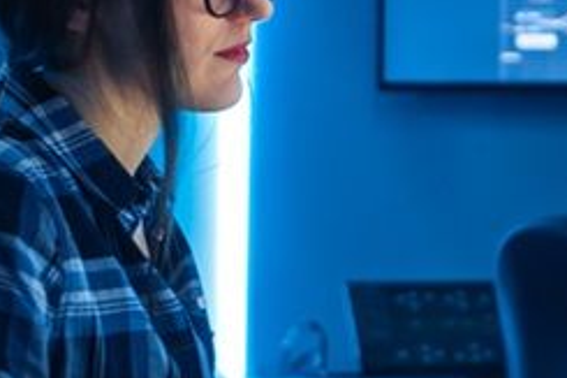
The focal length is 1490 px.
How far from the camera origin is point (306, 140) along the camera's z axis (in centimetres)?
325

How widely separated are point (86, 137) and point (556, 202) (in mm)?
2090

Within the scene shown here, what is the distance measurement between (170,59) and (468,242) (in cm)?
199

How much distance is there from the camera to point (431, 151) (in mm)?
3222

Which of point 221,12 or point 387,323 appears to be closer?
point 221,12

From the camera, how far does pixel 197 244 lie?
10.6 ft

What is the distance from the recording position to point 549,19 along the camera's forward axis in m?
3.13

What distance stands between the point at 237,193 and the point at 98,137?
201 centimetres

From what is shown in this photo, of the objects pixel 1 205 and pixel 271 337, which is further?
pixel 271 337

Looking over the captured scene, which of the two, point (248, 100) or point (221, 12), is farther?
point (248, 100)

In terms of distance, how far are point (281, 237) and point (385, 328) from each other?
0.42 meters

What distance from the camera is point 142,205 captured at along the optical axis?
50.9 inches

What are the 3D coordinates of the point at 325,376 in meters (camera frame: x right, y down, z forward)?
(0.08, 0.38, 2.99)

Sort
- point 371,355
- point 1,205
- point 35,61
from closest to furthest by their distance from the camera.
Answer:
point 1,205 < point 35,61 < point 371,355

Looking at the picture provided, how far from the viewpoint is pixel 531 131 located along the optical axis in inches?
126

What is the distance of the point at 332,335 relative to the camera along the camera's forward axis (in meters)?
3.22

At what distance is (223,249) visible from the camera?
10.7 ft

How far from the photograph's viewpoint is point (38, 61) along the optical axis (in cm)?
129

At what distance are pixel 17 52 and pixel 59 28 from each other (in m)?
0.04

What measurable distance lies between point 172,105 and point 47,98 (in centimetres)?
11

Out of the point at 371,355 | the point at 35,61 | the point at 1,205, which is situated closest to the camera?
the point at 1,205

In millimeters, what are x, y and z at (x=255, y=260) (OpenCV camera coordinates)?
(-60, 156, 3259)

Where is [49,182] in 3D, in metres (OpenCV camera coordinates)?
(-0.18, 0.00, 1.16)
